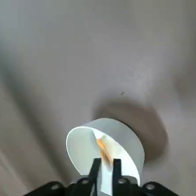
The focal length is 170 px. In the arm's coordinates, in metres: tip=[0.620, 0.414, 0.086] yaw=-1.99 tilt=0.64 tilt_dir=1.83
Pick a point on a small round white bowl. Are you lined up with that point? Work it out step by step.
Small round white bowl: at (127, 137)
Going straight down, the gripper lands at: (143, 122)
Gap right in the picture ≈ -0.011 m
Gap up in the picture ≈ -0.012 m
Picture right, in the arm's axes = (cos(yaw), sin(yaw)) = (cos(-1.99), sin(-1.99)) = (-0.407, -0.913)
Picture up, in the arm's axes = (-sin(yaw), cos(yaw)) = (0.913, -0.407)
Move = gap right * picture right + gap up * picture up = -0.011 * (-0.407, -0.913) + (-0.012) * (0.913, -0.407) = (-0.006, 0.015) m
Target = tip + move = (0.620, 0.414) + (-0.006, 0.015) = (0.614, 0.429) m
Distance to move = sqrt((-0.006)^2 + 0.015^2) = 0.016 m
Lined up (within 0.02 m)? 0.016 < 0.02, so yes
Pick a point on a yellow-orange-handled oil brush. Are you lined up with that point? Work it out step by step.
Yellow-orange-handled oil brush: at (103, 149)
Going straight down, the gripper lands at: (143, 122)
Gap right in the picture ≈ -0.053 m
Gap up in the picture ≈ -0.056 m
Picture right, in the arm's axes = (cos(yaw), sin(yaw)) = (cos(-1.99), sin(-1.99)) = (-0.407, -0.913)
Picture up, in the arm's axes = (-sin(yaw), cos(yaw)) = (0.913, -0.407)
Move = gap right * picture right + gap up * picture up = -0.053 * (-0.407, -0.913) + (-0.056) * (0.913, -0.407) = (-0.030, 0.071) m
Target = tip + move = (0.620, 0.414) + (-0.030, 0.071) = (0.590, 0.485) m
Distance to move = sqrt((-0.030)^2 + 0.071^2) = 0.077 m
Lined up (within 0.02 m)? 0.077 >= 0.02, so no
